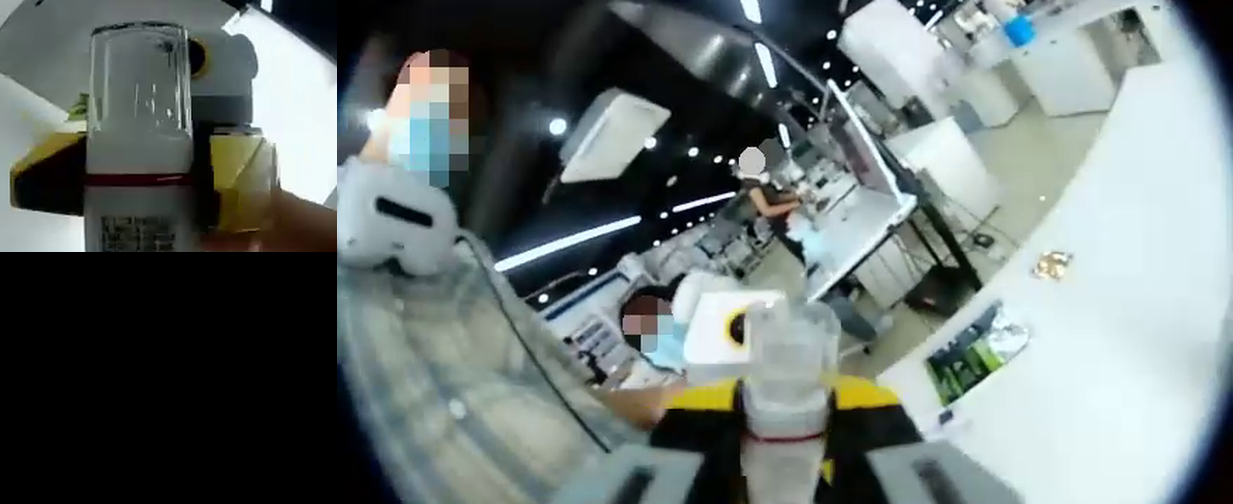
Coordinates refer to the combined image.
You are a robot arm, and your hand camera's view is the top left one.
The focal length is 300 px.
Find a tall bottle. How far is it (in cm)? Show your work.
Location: (139, 234)
Endpoints: (85, 241), (196, 241)
Apparent size = 196 − 85 = 111 px
Real size ≈ 2.8 cm
Distance from the camera = focal length × real size ÷ apparent size = 300 × 2.8 ÷ 111 = 7.6 cm
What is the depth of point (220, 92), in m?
0.17
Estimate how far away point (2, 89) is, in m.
1.09
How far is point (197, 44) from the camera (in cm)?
17.1
